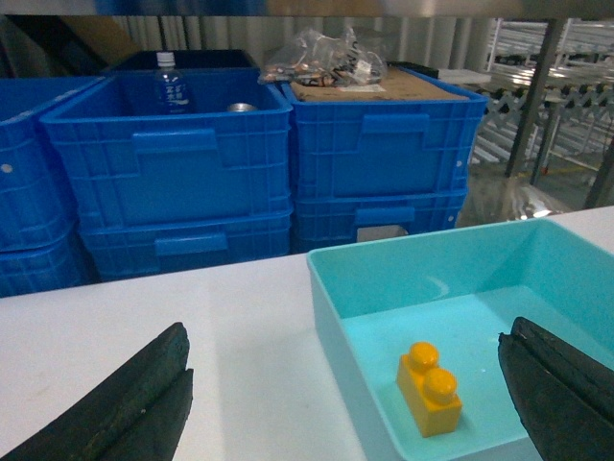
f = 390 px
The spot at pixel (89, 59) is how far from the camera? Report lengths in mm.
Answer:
1177 millimetres
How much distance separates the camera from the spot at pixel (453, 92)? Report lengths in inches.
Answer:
27.8 inches
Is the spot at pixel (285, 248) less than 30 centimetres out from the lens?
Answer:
no
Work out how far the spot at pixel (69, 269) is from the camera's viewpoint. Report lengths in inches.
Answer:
21.6 inches
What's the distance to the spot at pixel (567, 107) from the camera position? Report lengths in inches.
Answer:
71.8 inches
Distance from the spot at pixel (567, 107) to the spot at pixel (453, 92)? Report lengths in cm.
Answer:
150.5 centimetres
